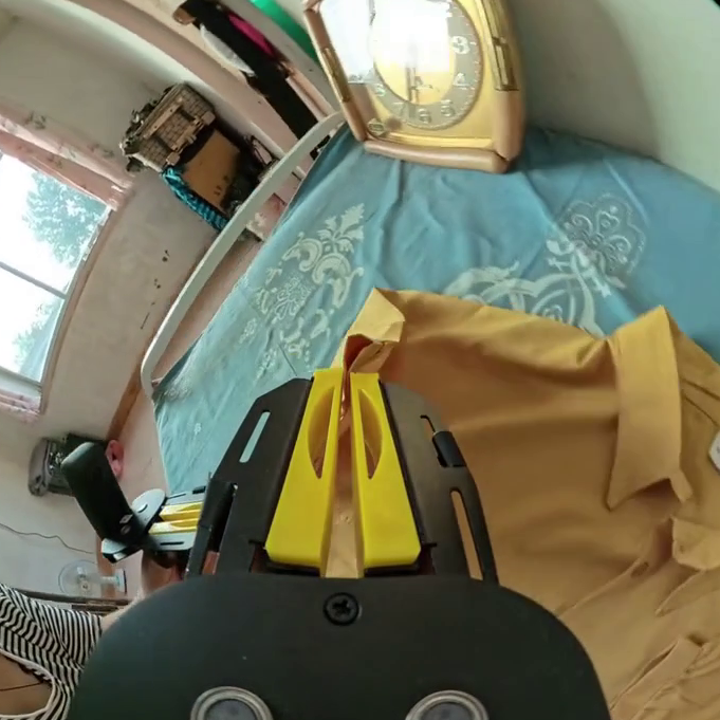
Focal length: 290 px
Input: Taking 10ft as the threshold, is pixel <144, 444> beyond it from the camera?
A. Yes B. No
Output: B
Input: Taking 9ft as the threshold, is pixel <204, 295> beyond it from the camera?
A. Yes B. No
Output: B
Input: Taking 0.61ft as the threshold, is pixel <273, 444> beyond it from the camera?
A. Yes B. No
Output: B
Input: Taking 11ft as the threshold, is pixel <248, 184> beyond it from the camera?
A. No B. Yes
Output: A
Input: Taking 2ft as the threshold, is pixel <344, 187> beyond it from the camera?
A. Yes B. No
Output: B
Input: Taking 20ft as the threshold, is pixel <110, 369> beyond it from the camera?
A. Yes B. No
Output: B
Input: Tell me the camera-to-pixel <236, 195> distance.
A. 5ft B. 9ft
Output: A
